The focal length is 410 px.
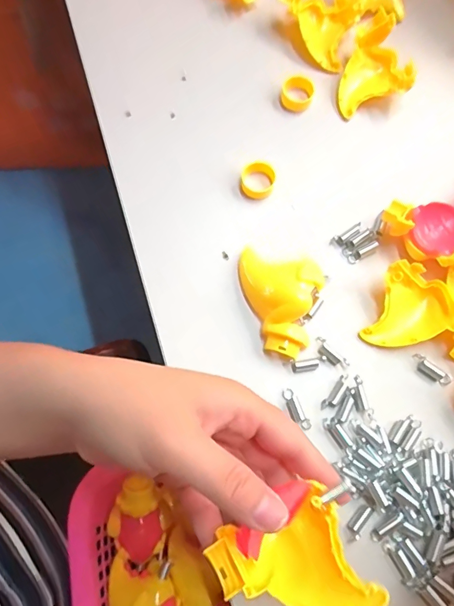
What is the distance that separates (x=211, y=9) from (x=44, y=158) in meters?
0.820

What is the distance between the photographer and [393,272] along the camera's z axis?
27.7 centimetres

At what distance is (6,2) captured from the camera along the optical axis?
0.674m

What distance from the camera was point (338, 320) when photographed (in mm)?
287

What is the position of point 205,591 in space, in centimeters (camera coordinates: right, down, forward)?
(-1.6, 21.7, 31.1)

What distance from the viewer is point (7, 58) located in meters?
0.784

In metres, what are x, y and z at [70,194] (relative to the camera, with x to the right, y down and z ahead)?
(-0.462, -0.320, 1.217)

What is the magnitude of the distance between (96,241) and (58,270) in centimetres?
17.3

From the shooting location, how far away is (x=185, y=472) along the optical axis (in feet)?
0.579

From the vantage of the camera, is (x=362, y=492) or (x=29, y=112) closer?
(x=362, y=492)

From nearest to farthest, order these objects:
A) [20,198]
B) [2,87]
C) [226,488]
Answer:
[226,488] < [2,87] < [20,198]

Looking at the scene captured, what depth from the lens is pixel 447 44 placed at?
1.151ft

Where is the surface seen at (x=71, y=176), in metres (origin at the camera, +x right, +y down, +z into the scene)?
(-0.444, -0.362, 1.181)

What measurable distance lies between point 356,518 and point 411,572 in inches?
1.58

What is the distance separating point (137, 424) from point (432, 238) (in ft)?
0.771

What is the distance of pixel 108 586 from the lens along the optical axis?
319 mm

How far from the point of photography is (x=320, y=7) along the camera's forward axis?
34.1 cm

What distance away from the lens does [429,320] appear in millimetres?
279

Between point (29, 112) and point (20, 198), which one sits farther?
point (20, 198)

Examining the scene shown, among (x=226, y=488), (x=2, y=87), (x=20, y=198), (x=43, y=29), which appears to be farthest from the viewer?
(x=20, y=198)

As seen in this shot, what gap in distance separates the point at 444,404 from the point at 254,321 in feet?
0.448

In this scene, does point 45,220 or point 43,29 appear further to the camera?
point 45,220

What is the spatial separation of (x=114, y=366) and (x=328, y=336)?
146 mm
